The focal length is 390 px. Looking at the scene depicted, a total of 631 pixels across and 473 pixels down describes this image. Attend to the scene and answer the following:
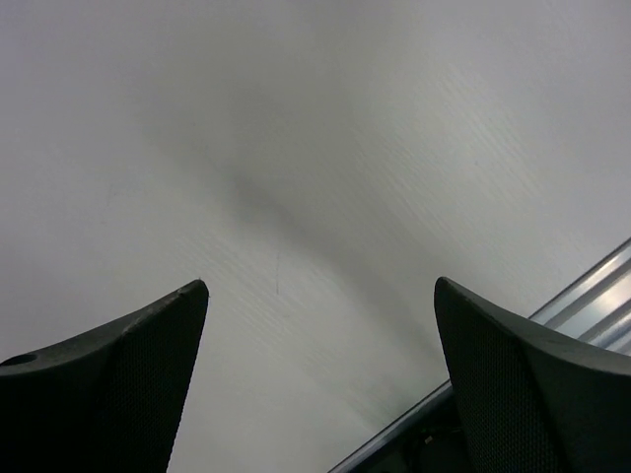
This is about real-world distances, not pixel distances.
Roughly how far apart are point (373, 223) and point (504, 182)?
0.095 meters

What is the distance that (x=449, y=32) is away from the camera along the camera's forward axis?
23.6cm

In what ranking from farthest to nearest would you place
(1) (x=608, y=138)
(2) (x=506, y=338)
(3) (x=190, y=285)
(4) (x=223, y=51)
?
(1) (x=608, y=138) > (4) (x=223, y=51) > (3) (x=190, y=285) > (2) (x=506, y=338)

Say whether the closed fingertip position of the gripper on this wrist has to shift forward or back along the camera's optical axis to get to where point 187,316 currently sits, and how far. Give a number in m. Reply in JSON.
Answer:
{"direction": "back", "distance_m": 0.023}

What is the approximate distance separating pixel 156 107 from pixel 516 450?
9.87 inches

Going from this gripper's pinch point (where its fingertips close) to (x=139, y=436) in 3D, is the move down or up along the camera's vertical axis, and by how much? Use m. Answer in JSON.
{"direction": "down", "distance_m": 0.030}

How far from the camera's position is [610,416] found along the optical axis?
0.057 metres

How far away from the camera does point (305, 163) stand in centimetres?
25.6

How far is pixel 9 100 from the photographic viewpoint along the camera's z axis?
0.236 metres

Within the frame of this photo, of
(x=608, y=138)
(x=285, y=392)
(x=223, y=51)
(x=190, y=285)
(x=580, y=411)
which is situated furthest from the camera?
(x=285, y=392)

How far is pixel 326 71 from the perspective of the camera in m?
0.240

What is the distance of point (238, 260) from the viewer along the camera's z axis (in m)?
0.274

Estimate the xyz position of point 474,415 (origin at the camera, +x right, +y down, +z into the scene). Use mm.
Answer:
(44, 50, 109)

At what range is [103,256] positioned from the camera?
268 millimetres

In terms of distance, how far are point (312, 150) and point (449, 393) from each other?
0.225 meters

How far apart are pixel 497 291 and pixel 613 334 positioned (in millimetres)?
106

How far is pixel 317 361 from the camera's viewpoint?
0.987 feet

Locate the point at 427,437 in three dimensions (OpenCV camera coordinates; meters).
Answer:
(0.085, 0.160, 0.308)

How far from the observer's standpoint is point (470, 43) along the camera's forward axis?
23.9 centimetres

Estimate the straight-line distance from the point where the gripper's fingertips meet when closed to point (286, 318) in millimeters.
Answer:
148

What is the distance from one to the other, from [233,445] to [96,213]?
0.707 ft

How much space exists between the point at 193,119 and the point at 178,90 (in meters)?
0.019

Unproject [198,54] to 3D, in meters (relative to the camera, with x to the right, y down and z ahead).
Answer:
(-0.075, -0.112, 0.234)

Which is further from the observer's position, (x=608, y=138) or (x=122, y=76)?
(x=608, y=138)

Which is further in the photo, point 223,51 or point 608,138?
point 608,138

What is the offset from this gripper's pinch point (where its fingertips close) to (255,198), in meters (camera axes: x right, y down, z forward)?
(-0.042, -0.045, 0.112)

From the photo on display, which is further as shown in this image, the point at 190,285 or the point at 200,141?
the point at 200,141
